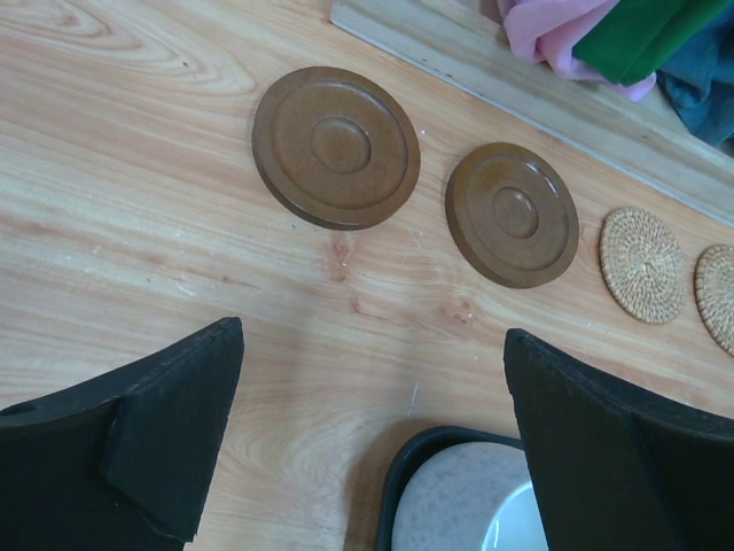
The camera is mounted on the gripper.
Please estimate how far the dark brown coaster at 335,144 lies ahead of the gripper tips along its pointing axis. No need to be exact. Reply in plain English.
Answer:
About 167 millimetres along the axis.
Sideways distance, fingertips to the dark brown coaster at 335,144? No need to be exact. Reply in plain English.
Answer:
Something like 28 millimetres to the left.
The tan woven coaster at 640,253 closer than 600 millimetres to the fingertips?
Answer:
yes
